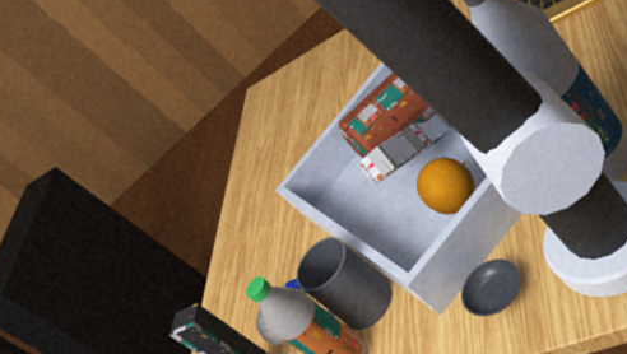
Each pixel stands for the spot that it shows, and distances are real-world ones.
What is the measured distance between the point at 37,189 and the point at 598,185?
2071 mm

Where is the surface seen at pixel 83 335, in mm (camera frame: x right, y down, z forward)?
(-696, 481, 2364)

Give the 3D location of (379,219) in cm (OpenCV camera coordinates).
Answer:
(10.0, 6.5, 121.2)

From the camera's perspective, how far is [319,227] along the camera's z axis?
1307mm

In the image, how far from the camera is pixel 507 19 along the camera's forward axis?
842 mm

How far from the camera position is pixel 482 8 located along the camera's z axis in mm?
841

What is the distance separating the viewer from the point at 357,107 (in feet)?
3.82

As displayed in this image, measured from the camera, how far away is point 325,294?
1.04 meters

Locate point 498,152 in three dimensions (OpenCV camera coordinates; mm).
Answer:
(177, -24, 761)

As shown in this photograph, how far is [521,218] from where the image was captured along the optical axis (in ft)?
3.38

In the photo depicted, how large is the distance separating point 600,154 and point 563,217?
3.61 inches

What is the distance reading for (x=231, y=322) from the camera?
1306 mm

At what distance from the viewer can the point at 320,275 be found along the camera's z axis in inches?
43.97

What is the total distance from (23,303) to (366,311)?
1.49 metres

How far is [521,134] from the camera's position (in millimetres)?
743

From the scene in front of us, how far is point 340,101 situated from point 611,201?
73.8 cm
